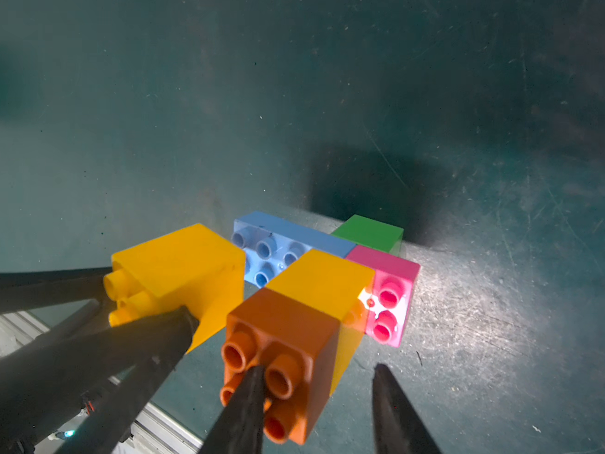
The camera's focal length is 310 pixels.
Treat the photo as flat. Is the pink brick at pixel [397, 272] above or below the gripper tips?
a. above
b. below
a
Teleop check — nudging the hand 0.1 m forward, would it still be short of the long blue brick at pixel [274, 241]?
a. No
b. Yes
a
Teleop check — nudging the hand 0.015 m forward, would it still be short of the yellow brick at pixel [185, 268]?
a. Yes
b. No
a
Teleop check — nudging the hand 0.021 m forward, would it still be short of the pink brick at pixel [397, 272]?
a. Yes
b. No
a
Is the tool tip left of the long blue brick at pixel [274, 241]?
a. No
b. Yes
a
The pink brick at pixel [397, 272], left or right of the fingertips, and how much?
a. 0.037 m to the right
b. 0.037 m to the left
a
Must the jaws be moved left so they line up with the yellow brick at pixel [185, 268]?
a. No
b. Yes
b
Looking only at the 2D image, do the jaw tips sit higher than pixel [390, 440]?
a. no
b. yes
b
